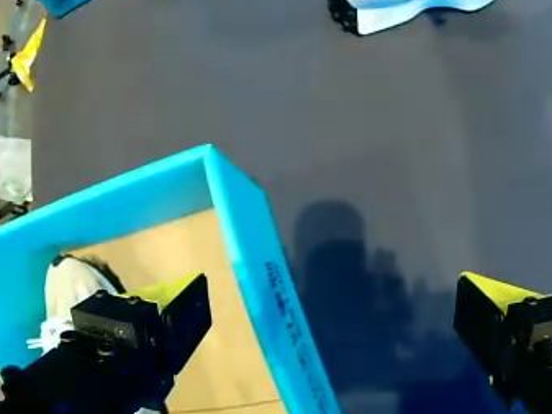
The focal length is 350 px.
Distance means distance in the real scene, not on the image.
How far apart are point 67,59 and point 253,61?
32.2 centimetres

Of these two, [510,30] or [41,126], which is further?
[41,126]

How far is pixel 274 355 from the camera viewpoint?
0.195m

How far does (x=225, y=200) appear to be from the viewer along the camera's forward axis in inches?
8.39

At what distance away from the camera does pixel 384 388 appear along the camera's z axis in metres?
0.305

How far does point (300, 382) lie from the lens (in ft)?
0.719

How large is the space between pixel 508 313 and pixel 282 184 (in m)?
0.292

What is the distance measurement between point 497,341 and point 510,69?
0.388 meters

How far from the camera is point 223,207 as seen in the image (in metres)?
0.212

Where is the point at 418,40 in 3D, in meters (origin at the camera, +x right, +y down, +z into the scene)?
(0.165, -0.195, 0.348)

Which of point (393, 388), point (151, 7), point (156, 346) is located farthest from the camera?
point (151, 7)

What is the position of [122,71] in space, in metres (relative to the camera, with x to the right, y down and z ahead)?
(-0.218, -0.173, 0.416)

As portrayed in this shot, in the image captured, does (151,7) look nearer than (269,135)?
No

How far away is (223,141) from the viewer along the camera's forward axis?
0.371 meters

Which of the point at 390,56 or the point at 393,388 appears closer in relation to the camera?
the point at 393,388

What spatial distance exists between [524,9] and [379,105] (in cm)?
27.8

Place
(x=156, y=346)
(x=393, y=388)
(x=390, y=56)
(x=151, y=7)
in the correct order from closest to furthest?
(x=156, y=346), (x=393, y=388), (x=390, y=56), (x=151, y=7)

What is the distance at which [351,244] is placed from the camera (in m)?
0.332

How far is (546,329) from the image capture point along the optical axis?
2.30 inches

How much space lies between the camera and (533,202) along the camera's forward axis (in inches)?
11.79

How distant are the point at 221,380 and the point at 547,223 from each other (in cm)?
38.6

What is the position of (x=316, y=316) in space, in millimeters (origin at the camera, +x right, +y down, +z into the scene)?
(37, 109, 328)

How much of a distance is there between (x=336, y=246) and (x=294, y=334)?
4.27 inches
